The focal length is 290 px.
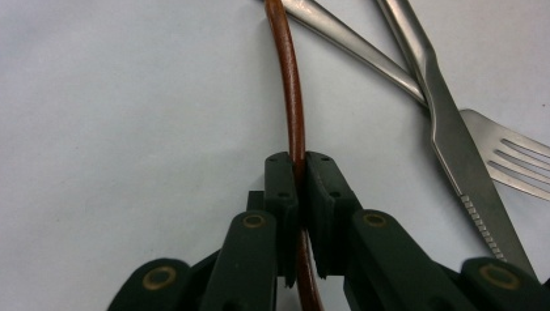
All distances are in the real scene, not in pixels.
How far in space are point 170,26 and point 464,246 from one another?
0.15 meters

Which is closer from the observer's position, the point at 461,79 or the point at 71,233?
the point at 71,233

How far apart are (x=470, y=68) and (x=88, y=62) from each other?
0.16 meters

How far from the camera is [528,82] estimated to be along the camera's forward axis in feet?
0.43

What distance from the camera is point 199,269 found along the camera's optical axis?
61 millimetres

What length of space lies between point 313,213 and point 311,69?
0.204 feet

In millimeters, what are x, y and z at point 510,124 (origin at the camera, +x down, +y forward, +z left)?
(-14, 129, -107)

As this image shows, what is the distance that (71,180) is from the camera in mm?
104

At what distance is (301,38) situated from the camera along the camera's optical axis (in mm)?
116

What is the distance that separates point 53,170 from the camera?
0.10m

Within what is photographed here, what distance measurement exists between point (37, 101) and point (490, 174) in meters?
0.19

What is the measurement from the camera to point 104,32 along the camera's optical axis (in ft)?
0.35

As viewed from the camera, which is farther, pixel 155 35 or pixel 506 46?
pixel 506 46

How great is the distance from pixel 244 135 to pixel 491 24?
0.402 ft

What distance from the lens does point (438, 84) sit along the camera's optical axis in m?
0.12

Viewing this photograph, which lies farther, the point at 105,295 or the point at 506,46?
the point at 506,46

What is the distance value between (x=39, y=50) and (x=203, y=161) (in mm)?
72

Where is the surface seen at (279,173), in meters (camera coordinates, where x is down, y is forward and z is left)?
(0.005, 0.085, -0.001)

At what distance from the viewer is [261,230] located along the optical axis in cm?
6.4

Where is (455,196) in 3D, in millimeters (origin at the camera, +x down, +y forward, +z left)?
(18, 125, -80)

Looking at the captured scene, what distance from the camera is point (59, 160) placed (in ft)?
0.34
